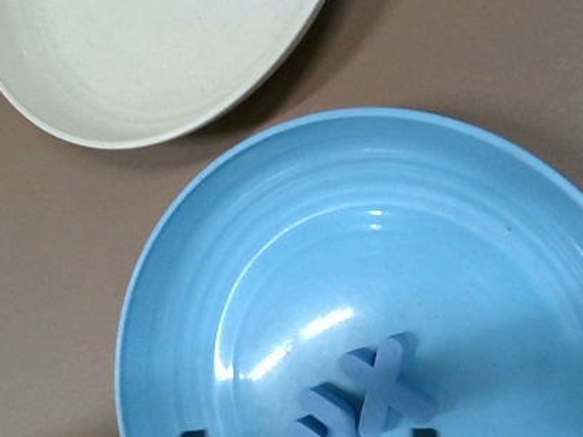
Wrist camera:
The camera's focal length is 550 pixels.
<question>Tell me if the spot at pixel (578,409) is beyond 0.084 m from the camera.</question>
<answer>yes</answer>
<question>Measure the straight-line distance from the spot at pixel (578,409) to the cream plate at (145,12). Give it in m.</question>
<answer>0.226 m</answer>
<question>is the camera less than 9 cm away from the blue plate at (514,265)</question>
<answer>no</answer>
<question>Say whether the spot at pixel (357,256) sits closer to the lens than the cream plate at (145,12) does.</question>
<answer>yes</answer>
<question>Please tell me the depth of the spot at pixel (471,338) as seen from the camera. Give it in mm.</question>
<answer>176 mm</answer>
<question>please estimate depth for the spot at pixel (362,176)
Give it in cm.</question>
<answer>18.8 cm</answer>
